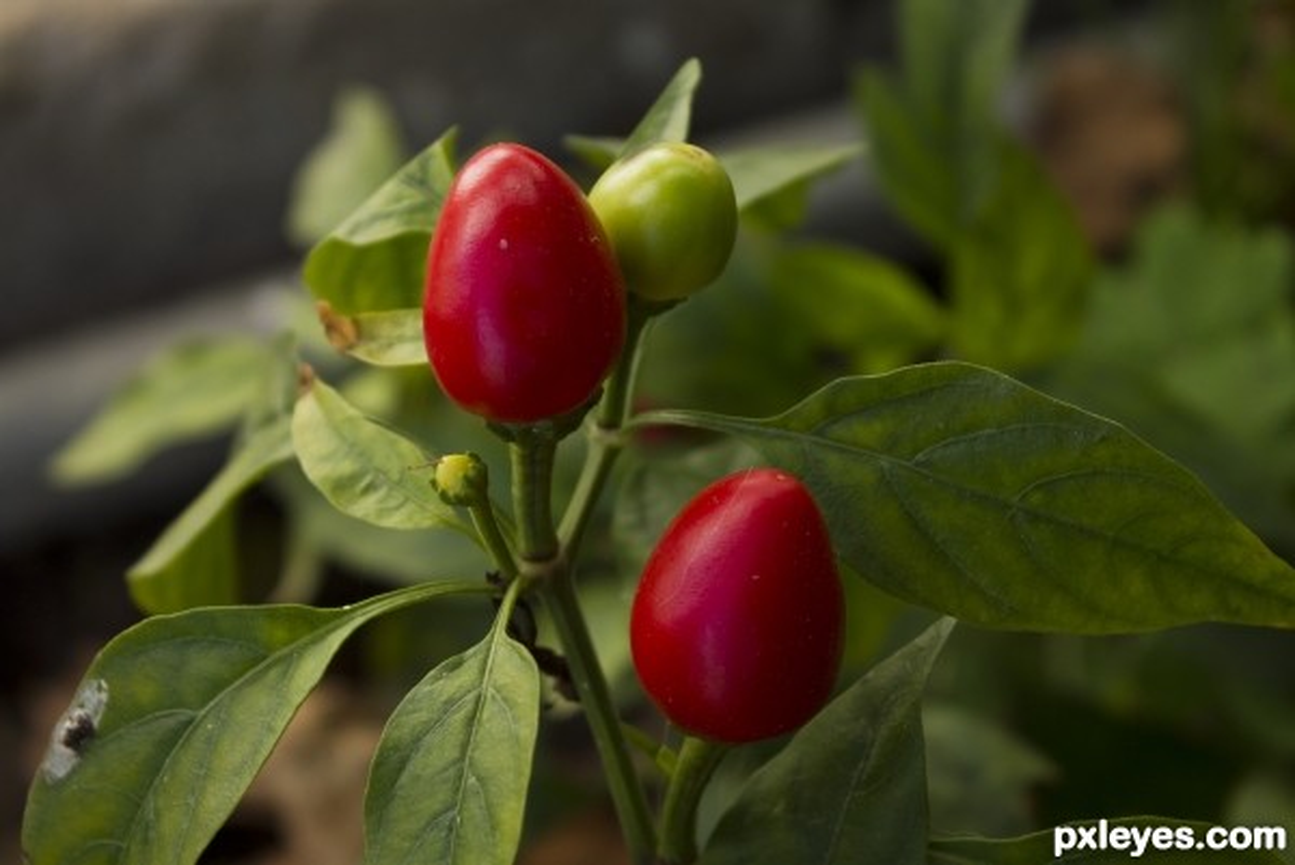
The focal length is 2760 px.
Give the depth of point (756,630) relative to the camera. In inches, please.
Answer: ~10.3in.
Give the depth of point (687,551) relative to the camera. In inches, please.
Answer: ~10.4in.
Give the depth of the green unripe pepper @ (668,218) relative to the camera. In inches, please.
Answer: ~10.5in.
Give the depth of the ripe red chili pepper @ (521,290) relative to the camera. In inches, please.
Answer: ~10.1in.
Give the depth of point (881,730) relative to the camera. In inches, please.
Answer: ~11.1in.
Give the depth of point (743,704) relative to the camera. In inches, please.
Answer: ~10.4in.
